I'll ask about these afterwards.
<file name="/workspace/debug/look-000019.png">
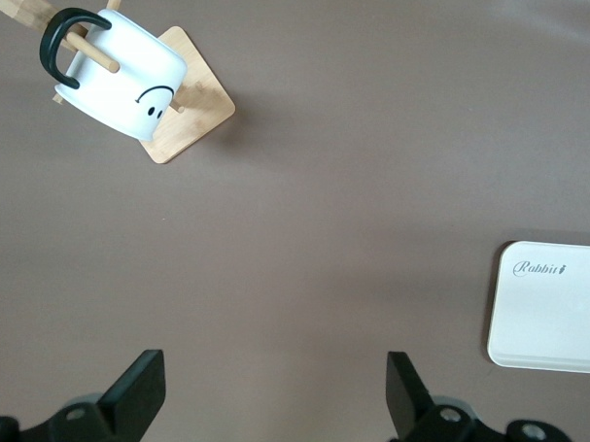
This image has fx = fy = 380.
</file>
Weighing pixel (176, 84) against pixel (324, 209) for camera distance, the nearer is pixel (176, 84).
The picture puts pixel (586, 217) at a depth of 617 millimetres.
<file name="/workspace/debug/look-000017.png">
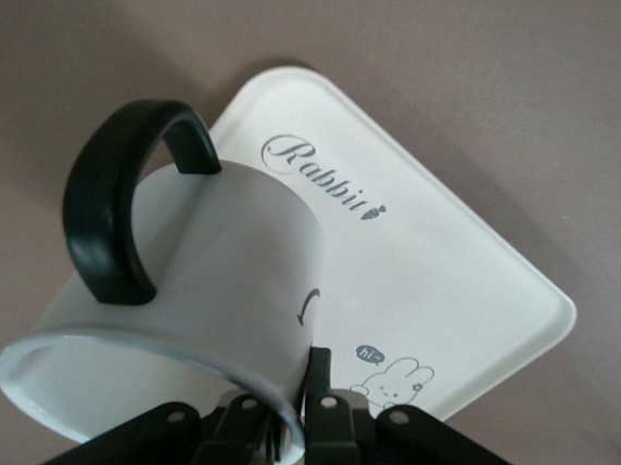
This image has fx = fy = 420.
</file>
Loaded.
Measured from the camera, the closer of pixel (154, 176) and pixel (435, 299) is pixel (154, 176).
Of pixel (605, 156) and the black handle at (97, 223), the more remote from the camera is pixel (605, 156).
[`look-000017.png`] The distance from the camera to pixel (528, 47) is 226 millimetres.
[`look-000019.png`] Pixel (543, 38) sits 591 millimetres from the camera.
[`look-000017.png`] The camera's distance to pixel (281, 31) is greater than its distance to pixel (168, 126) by 103 millimetres.
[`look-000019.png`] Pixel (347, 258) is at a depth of 635 millimetres.
